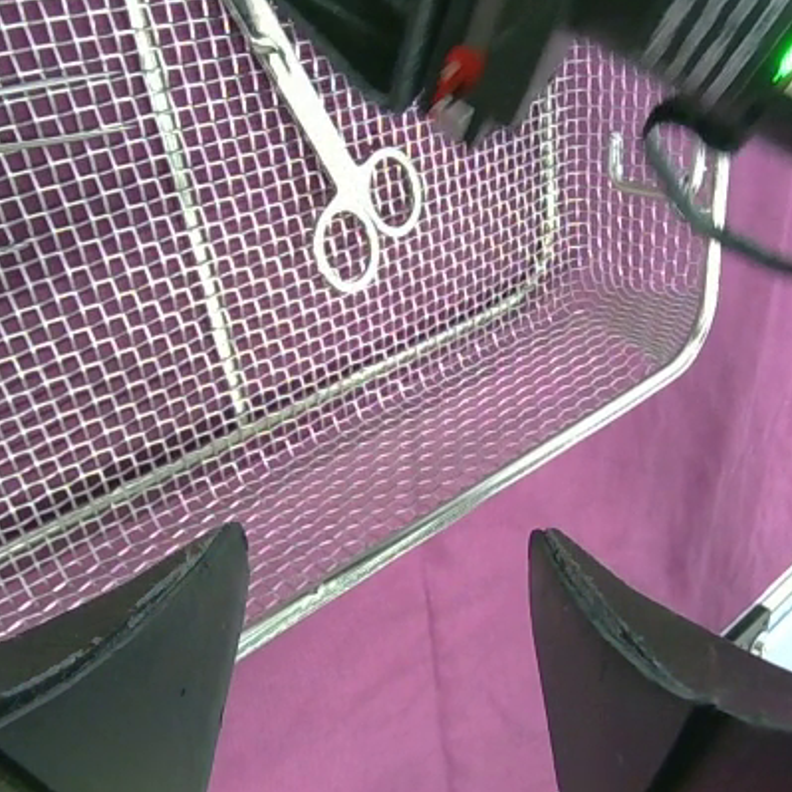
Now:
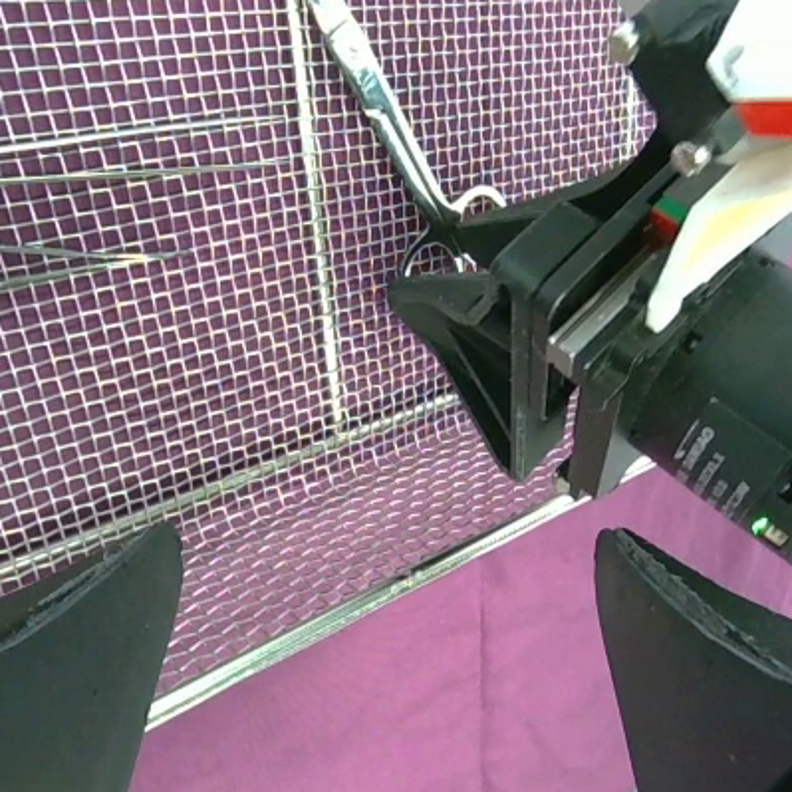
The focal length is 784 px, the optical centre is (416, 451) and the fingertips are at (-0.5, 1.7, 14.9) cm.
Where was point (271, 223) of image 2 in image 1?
[126, 199]
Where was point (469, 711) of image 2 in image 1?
[423, 693]
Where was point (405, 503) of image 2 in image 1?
[322, 497]
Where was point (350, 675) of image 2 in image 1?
[287, 676]
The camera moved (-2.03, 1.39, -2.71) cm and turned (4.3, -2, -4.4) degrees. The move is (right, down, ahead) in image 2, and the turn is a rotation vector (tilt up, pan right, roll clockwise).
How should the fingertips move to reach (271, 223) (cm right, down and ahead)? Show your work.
Match in image 1: (126, 199)
Lens distortion: small
Corrected for the turn = (126, 199) rotated by (-4.3, 2, 4.4) degrees = (180, 245)
Disparity in x = 180 - 271 = -91 px
Pixels from centre = 180 - 416 = -236 px
Depth = (focal length * move right - pixels from centre * move ahead) / disparity = (784 * (-2.03) - (-236) * (-2.71)) / (-91) = (-1591.52 - 639.56) / (-91) = -2231.08 / (-91) = 24.5 cm
Right of the camera = (x - centre x) * depth / focal length = (271 - 416) * 24.5 / 784 = -4.5 cm
Down from the camera = (y - centre y) * depth / focal length = (223 - 451) * 24.5 / 784 = -7.1 cm
Offset = (right, down, depth) - fingertips = (-4.5, -7.1, 24.5) - (-0.5, 1.7, 14.9) = (-4.0, -8.8, 9.6) cm
Between the fingers? no
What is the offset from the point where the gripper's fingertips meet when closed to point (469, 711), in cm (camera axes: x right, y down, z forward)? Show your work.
Match in image 1: (423, 693)
Lens distortion: small
Corrected for the turn = (423, 693) rotated by (-4.3, 2, 4.4) degrees = (430, 760)
Disparity in y = 760 - 711 = 49 px
Pixels from centre = 760 - 451 = 309 px
Depth = (focal length * move down - pixels from centre * move ahead) / disparity = (784 * 1.39 - 309 * (-2.71)) / 49 = (1089.76 - (-837.39)) / 49 = 1927.15 / 49 = 39.3 cm
Right of the camera = (x - centre x) * depth / focal length = (469 - 416) * 39.3 / 784 = 2.7 cm
Down from the camera = (y - centre y) * depth / focal length = (711 - 451) * 39.3 / 784 = 13.0 cm
Offset = (right, down, depth) - fingertips = (2.7, 13.0, 39.3) - (-0.5, 1.7, 14.9) = (3.2, 11.3, 24.4) cm
Between the fingers? no
